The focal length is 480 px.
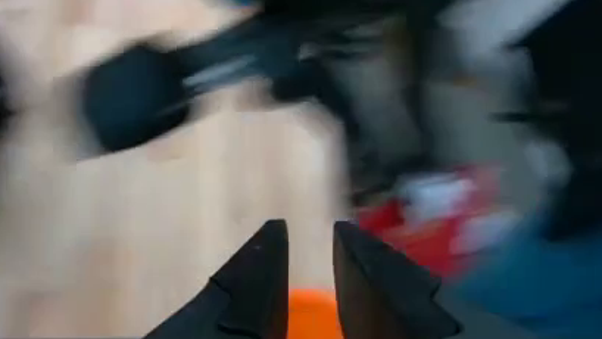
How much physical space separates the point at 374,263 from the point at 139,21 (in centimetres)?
52.6

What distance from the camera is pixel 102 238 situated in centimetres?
40.3

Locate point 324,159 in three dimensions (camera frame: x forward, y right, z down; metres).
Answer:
(0.566, 0.027, -0.012)

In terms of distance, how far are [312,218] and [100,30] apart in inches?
12.17

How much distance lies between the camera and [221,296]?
0.224 ft

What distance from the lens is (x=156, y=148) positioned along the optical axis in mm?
468

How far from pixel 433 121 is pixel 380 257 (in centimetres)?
8.4

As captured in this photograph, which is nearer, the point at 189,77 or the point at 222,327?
the point at 222,327

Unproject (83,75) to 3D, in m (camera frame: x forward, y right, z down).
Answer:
(0.144, -0.068, -0.029)

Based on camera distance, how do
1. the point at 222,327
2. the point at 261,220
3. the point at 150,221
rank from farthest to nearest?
the point at 261,220
the point at 150,221
the point at 222,327

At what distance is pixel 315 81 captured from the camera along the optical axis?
5.83 inches

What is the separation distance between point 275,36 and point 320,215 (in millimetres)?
389

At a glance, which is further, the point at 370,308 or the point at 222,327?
the point at 370,308

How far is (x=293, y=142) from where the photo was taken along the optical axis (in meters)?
0.557

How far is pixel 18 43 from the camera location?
449 mm

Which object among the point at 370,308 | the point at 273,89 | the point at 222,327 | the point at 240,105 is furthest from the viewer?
the point at 240,105

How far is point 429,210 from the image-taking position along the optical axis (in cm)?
16.4

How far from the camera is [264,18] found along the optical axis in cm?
14.8

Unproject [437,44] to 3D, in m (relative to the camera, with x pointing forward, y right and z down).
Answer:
(0.153, 0.043, -0.039)

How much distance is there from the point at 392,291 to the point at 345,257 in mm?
20

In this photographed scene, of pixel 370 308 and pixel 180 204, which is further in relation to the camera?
pixel 180 204

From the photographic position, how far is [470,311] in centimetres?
6.7

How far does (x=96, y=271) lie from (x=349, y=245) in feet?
1.157
